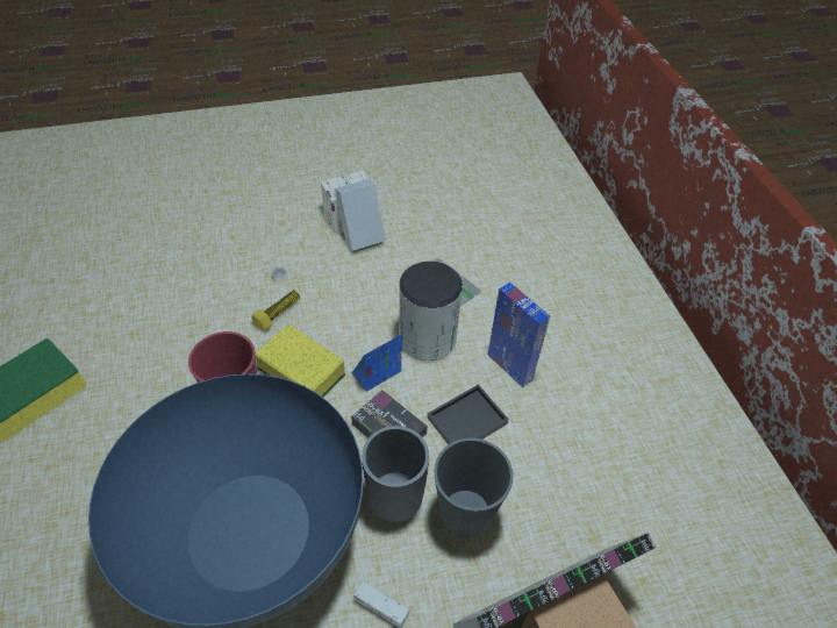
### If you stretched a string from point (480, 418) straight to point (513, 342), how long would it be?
3.8in

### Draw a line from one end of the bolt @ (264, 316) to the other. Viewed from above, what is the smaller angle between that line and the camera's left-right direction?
49 deg

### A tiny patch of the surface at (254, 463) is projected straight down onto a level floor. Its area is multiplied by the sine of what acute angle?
49 deg

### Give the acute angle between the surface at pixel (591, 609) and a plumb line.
90 deg

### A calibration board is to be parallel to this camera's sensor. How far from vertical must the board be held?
50 deg

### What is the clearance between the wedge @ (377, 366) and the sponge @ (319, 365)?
0.3in

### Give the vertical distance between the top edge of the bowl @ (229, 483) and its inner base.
4.2in

